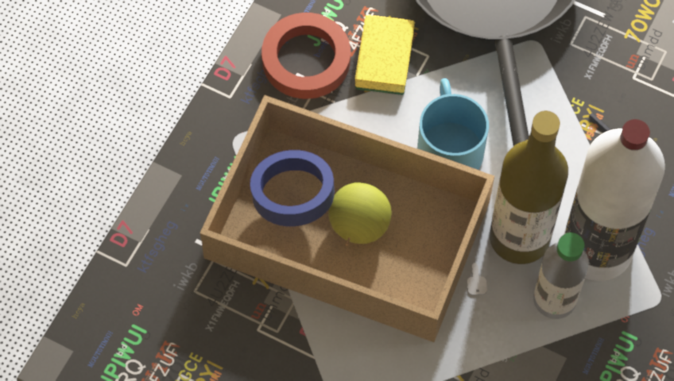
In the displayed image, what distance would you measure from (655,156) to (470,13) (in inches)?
18.08

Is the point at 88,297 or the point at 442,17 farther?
the point at 442,17

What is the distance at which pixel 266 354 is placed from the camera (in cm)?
215.5

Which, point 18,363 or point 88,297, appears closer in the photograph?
point 88,297

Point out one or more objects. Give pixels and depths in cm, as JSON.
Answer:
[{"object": "mug", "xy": [454, 128], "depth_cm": 228.2}, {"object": "sponge", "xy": [385, 55], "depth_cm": 230.3}]

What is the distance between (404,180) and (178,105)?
2.804ft

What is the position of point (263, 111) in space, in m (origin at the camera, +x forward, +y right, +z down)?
(2.213, -0.090, -0.097)

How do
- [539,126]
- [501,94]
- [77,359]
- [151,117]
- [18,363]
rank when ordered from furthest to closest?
[151,117]
[18,363]
[501,94]
[77,359]
[539,126]

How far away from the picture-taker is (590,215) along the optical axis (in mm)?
2057

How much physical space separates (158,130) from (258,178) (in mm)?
855

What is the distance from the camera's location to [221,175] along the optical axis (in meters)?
2.257

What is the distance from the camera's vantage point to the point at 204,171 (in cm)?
225.9

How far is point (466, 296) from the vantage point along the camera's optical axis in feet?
7.176

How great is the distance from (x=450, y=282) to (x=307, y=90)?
337mm

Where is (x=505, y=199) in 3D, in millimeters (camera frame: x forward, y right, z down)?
(2079, 194, 11)

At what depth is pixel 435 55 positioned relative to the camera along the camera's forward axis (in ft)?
7.653

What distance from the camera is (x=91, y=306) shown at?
2.180 m

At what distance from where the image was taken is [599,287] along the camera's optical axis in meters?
2.193
